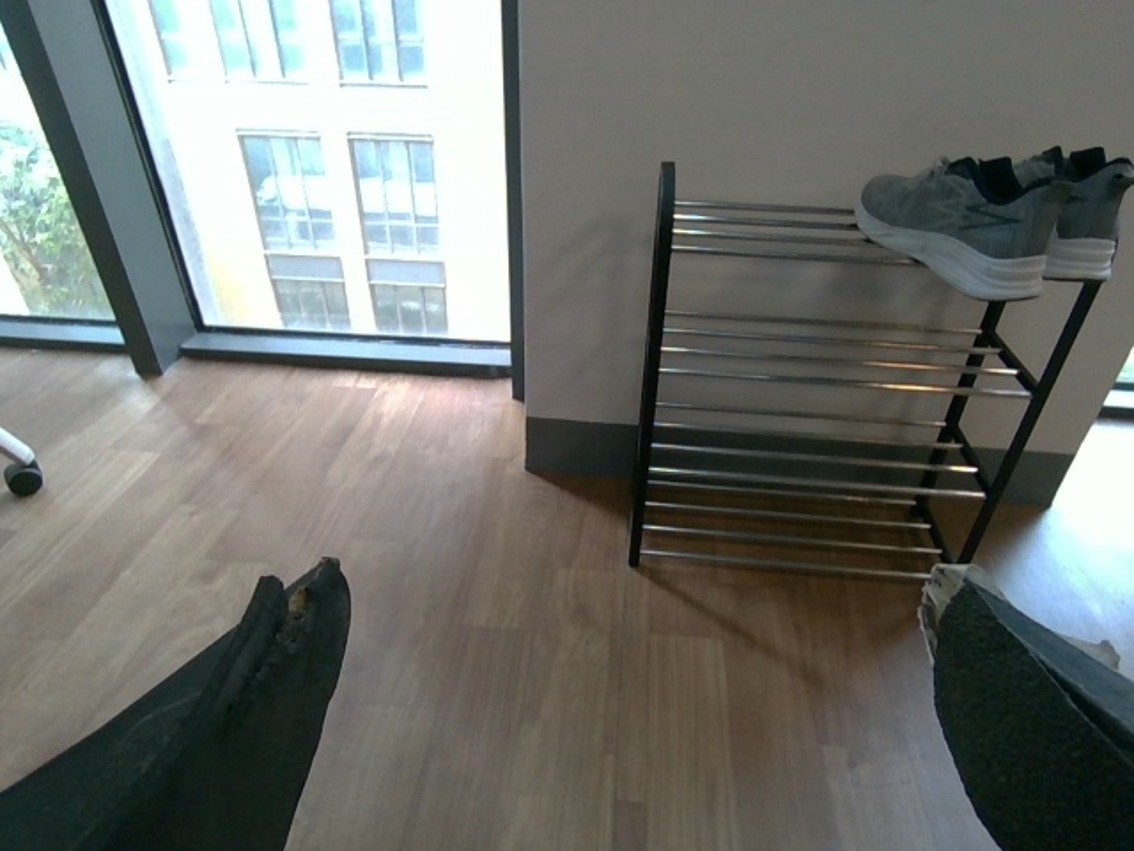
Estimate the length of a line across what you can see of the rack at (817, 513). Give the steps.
Actual size ≈ 45.4 cm
Opposite edges: (645, 363), (1047, 398)
Size in pixels = √((1047 − 645)² + (398 − 363)²) = 404 px
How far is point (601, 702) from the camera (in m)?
0.815
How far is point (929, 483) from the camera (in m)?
1.132
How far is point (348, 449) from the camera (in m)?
1.263
